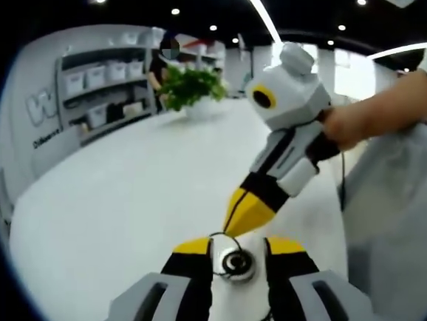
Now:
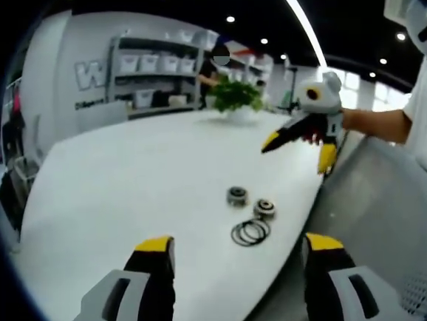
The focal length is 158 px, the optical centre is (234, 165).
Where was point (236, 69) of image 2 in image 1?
[187, 62]
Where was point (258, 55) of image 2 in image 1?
[209, 43]
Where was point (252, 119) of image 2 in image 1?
[215, 110]
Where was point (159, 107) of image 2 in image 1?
[115, 121]
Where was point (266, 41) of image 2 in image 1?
[215, 28]
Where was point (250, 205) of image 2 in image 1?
[260, 271]
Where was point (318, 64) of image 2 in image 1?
[273, 41]
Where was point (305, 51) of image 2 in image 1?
[258, 30]
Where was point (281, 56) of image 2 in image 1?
[233, 40]
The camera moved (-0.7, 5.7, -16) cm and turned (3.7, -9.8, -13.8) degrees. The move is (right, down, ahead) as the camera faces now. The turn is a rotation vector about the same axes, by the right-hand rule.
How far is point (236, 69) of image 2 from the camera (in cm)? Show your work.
In image 1: (187, 62)
Lens distortion: too large to triangulate
Estimated depth: about 324.3 cm
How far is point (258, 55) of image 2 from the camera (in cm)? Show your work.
In image 1: (209, 43)
Lens distortion: too large to triangulate
Estimated depth: about 359.7 cm
